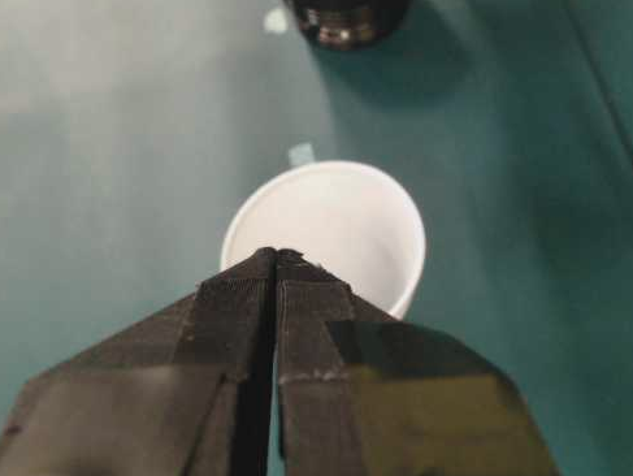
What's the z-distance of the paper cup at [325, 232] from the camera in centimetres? 36.3 centimeters
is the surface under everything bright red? No, it's green/teal.
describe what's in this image A wrist-camera view of dark gripper fingers in front of a white cup on a teal surface, with a dark cylindrical object at the top edge and small pale marks on the surface.
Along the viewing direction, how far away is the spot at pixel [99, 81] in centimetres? 47.1 centimeters
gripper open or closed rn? It looks closed, with the fingertips meeting or nearly so.
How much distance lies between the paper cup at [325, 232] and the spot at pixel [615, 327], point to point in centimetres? 13.2 centimeters
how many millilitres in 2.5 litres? 2500 mL
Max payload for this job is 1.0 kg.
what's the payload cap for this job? The payload cap is 1.0 kg.
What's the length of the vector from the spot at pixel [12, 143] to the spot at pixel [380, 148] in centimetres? 21.0 centimeters
